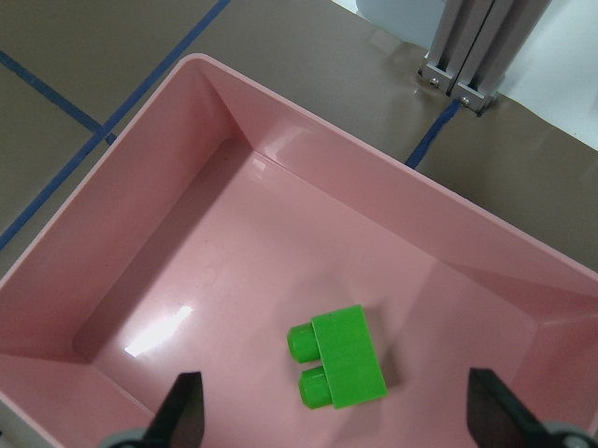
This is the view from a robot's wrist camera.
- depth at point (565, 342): 0.280 m.
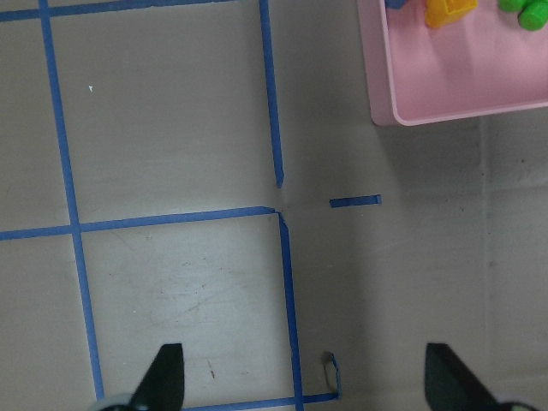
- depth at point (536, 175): 0.470 m.
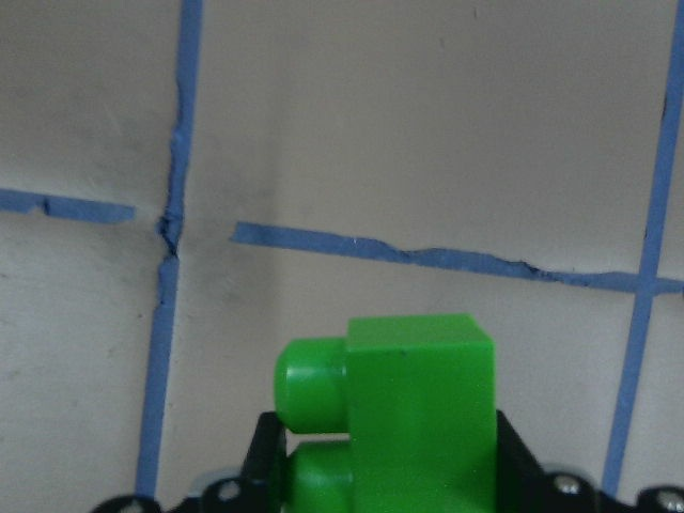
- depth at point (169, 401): 0.238 m.
